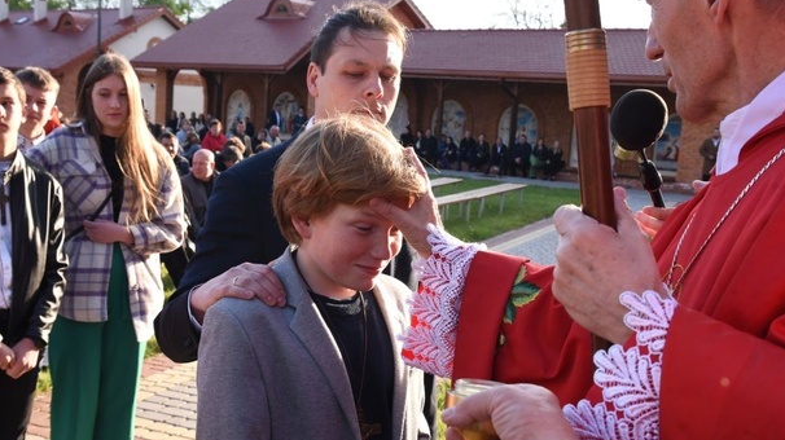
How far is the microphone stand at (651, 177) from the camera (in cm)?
223.8
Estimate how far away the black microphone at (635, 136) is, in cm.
223.2
